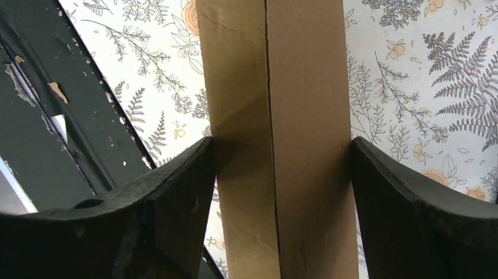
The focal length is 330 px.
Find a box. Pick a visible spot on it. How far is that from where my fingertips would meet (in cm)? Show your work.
Where the fingertips would meet: pixel (283, 143), depth ≈ 14.9 cm
Box: pixel (269, 17), depth ≈ 10.4 cm
Forward = object depth - fingertip depth = 10.4 - 14.9 = -4.5 cm
Right of the fingertips ≈ -0.4 cm
Down from the fingertips ≈ -4.6 cm
Straight-line distance = √(forward² + right² + down²) = √((-4.5)² + (-0.4)² + (-4.6)²) = 6.4 cm
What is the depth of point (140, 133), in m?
0.317
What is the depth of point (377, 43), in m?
0.320
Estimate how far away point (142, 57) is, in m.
0.309
